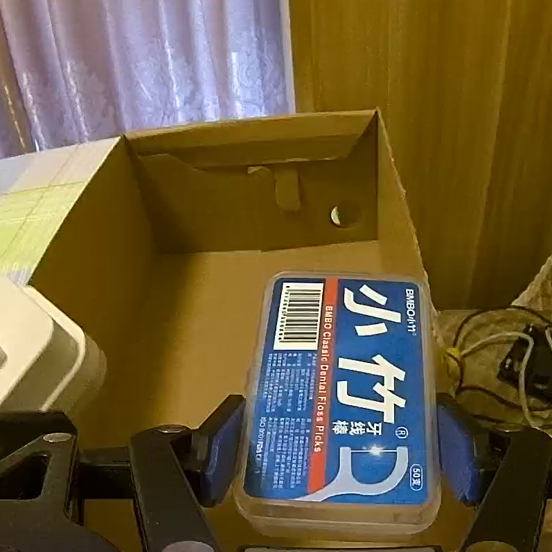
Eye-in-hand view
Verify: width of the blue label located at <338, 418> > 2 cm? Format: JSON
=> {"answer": true}
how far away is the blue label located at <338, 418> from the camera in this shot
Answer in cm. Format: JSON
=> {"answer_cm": 12.4}
